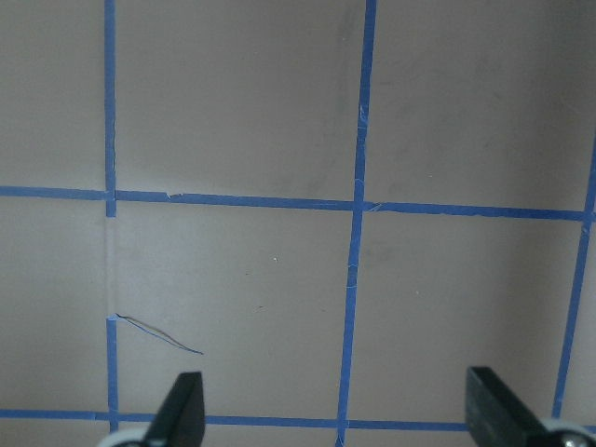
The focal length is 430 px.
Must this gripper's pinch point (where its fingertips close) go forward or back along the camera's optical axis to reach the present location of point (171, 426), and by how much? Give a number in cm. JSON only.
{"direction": "back", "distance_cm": 4.8}

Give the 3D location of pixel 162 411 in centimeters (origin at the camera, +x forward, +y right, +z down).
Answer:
(12.0, -3.8, 5.2)

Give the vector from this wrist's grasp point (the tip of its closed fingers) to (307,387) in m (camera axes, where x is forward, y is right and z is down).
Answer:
(0.305, -0.003, 0.119)

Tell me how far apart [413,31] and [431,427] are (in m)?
0.41

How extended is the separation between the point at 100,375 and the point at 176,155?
247 mm

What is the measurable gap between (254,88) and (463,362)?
14.12 inches

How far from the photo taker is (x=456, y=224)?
44.1 cm

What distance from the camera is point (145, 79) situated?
41.0 centimetres

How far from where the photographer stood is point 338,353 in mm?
460

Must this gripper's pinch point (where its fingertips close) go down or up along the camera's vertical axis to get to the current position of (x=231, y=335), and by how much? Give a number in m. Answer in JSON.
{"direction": "down", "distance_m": 0.060}

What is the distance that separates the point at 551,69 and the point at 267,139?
28.4 cm

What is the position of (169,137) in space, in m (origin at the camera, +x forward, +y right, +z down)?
(0.419, -0.127, -0.083)

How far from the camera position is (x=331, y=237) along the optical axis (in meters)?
0.44

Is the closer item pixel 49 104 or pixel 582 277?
pixel 49 104

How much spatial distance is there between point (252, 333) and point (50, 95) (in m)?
0.30

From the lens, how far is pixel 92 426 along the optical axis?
1.528ft

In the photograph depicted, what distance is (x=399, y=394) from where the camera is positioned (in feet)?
1.54

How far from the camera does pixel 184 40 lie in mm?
405

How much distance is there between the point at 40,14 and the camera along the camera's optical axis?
1.304 ft

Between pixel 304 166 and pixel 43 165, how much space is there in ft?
0.83

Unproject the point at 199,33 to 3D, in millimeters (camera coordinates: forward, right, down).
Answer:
(404, -94, -178)

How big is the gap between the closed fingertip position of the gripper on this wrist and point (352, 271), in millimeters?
289

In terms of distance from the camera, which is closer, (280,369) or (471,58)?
(471,58)

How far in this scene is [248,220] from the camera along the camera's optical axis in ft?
1.42
